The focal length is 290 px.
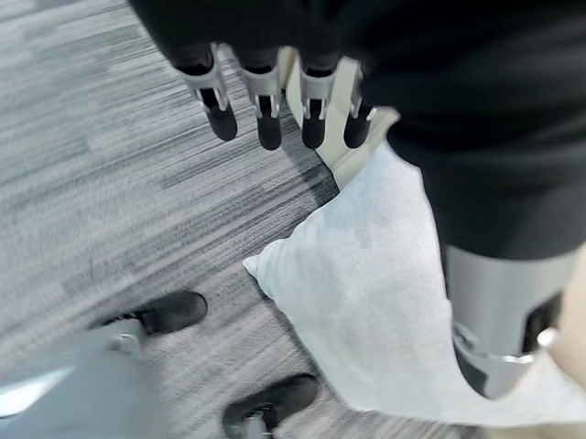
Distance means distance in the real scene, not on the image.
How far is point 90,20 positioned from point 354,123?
2.851 feet

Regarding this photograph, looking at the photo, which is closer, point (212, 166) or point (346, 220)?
point (346, 220)

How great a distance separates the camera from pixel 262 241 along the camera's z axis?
640 mm

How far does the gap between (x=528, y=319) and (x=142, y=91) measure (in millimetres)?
811

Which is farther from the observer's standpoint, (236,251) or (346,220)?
(236,251)

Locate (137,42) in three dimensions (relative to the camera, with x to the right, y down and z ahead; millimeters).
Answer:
(-390, -469, 694)

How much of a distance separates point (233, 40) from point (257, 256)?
53.5 centimetres

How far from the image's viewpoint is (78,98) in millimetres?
628

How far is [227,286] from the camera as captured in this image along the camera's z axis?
0.598 meters

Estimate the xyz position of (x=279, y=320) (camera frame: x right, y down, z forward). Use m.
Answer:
(-0.042, 0.181, 0.610)

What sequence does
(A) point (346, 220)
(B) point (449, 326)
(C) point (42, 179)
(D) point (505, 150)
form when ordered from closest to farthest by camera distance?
1. (D) point (505, 150)
2. (B) point (449, 326)
3. (A) point (346, 220)
4. (C) point (42, 179)

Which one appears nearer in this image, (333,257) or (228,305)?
(333,257)

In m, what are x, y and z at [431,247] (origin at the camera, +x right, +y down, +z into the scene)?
(0.128, 0.011, 0.277)

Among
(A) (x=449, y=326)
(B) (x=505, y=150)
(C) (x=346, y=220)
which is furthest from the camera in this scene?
(C) (x=346, y=220)

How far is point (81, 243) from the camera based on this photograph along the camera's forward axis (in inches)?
21.95

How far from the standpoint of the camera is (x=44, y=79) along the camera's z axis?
622mm

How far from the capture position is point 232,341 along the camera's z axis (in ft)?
1.893

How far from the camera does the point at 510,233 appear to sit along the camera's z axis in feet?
0.183

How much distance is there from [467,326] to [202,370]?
1.901 feet

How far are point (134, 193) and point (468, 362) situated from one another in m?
0.662

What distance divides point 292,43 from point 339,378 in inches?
18.63

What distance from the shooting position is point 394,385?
35.6cm

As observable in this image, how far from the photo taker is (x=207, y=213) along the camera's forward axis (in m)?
0.625
